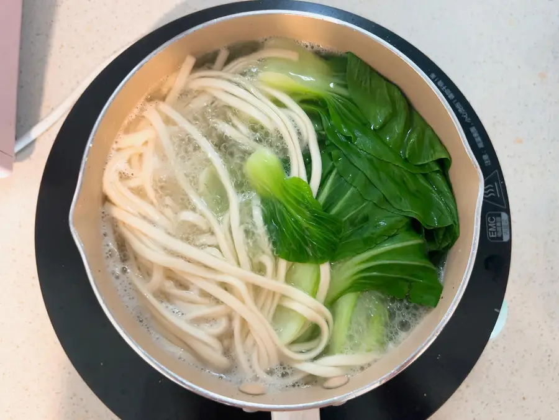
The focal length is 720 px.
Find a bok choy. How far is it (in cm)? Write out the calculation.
Pixel: (366, 182)
Endpoints: (323, 58), (403, 297)
Size in pixels = √((403 - 323)² + (297 - 58)²) = 252 px
Physical size ≈ 11.6 cm
Depth = focal length × physical size / size in pixels = 720 × 11.6 / 252 = 33.1 cm
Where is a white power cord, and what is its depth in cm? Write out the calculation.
Pixel: (63, 105)
Endpoints: (15, 151), (135, 41)
Size in pixels = √((135 - 15)² + (151 - 41)²) = 163 px
Physical size ≈ 8.2 cm
Depth = focal length × physical size / size in pixels = 720 × 8.2 / 163 = 36.2 cm
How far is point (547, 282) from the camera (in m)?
0.360
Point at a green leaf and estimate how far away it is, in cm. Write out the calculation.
Pixel: (393, 185)
Endpoints: (326, 132), (454, 222)
Size in pixels = √((454 - 326)² + (222 - 132)²) = 156 px
Physical size ≈ 7.2 cm
Depth = focal length × physical size / size in pixels = 720 × 7.2 / 156 = 33.2 cm
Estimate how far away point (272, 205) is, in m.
0.333
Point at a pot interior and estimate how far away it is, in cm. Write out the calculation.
Pixel: (325, 39)
Endpoints: (74, 210), (481, 179)
Size in pixels = √((481 - 74)² + (210 - 179)²) = 408 px
Physical size ≈ 18.3 cm
Depth = focal length × physical size / size in pixels = 720 × 18.3 / 408 = 32.3 cm
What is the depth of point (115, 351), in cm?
33.7
